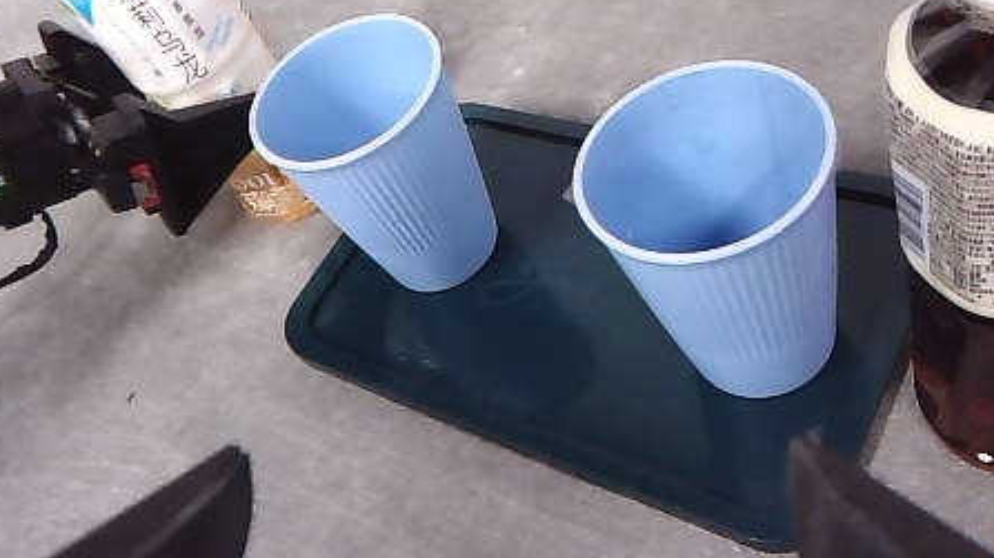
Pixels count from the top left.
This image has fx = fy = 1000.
**Question:** If the blue cup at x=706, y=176 switched sides relative to the gripper, would it end up on the camera's left?
**Answer:** yes

**Question:** Counting everything to the gripper's right as seen by the camera, is the blue cup one of the things counted?
**Answer:** yes

